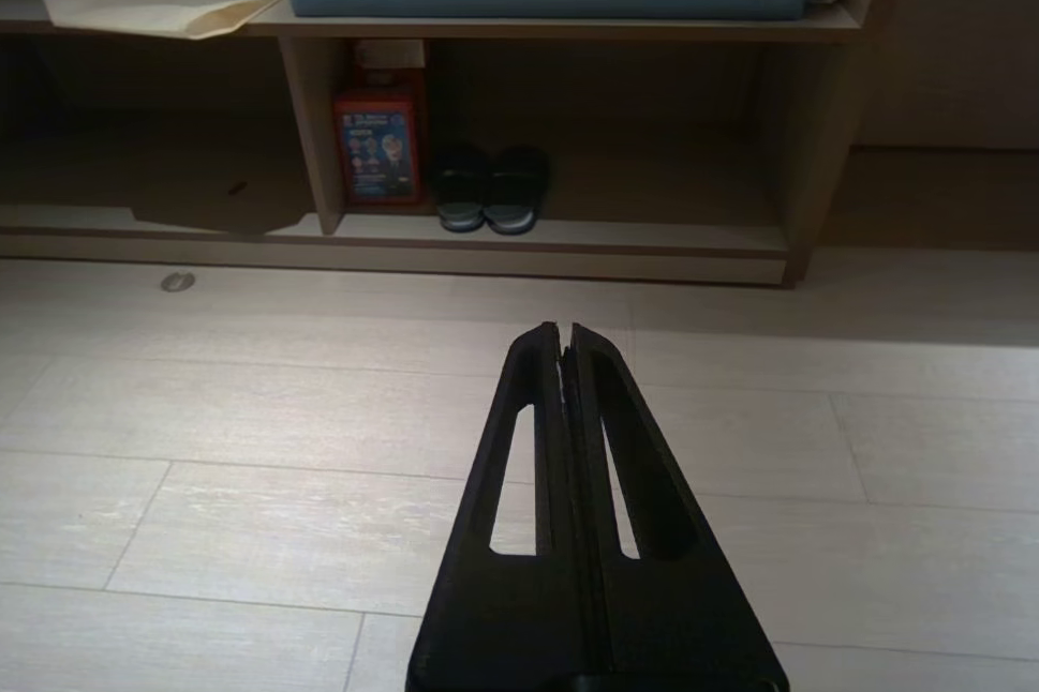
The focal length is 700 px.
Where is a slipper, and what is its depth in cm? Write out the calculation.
Pixel: (520, 180)
Opposite edges: (490, 184), (543, 196)
Size in pixels = sqrt((543 - 490)^2 + (196 - 184)^2) = 54 px
Real size ≈ 9.7 cm
Depth = focal length * real size / size in pixels = 700 * 9.7 / 54 = 125.7 cm
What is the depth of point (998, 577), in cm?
81.3
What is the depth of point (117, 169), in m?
1.388
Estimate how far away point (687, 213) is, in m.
1.240
